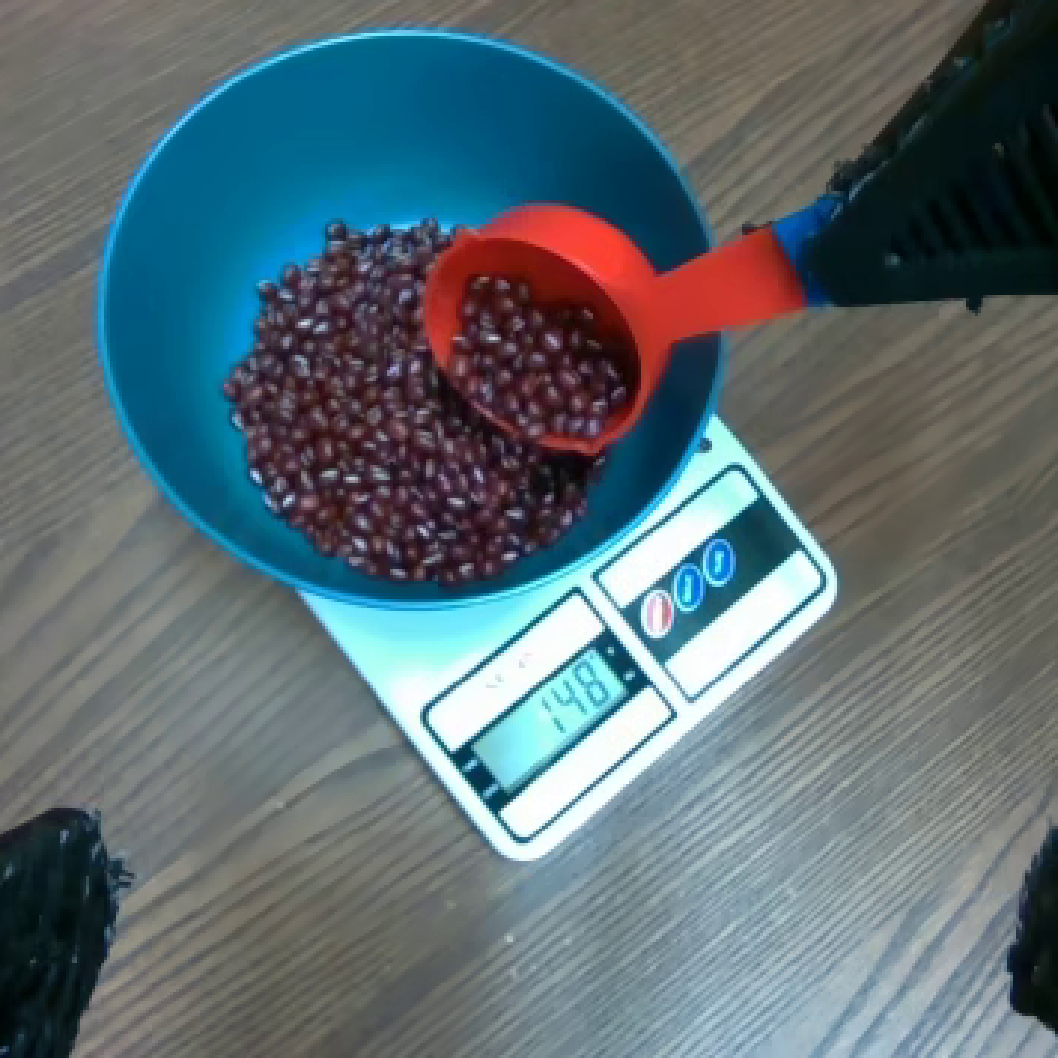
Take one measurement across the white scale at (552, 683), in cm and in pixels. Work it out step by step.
Actual size ~ 15.2 cm
Edges: (408, 738), (759, 471)
Apparent size = sqrt((759 - 408)**2 + (738 - 471)**2) = 441 px
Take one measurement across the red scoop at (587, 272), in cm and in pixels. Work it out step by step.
Actual size ~ 4.8 cm
Edges: (540, 206), (661, 376)
Apparent size = sqrt((661 - 540)**2 + (376 - 206)**2) = 209 px
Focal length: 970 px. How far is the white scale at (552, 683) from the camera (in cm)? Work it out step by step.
Depth = focal length * actual size / apparent size = 970 * 15.2 / 441 = 33.4 cm
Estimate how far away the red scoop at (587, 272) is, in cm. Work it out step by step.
Depth = focal length * actual size / apparent size = 970 * 4.8 / 209 = 22.3 cm
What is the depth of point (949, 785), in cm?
35.0
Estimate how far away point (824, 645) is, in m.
0.356
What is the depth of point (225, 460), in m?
0.290
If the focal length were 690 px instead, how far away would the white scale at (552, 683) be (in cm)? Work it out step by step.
Depth = focal length * actual size / apparent size = 690 * 15.2 / 441 = 23.8 cm
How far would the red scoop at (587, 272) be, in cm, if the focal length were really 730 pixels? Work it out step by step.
Depth = focal length * actual size / apparent size = 730 * 4.8 / 209 = 16.8 cm
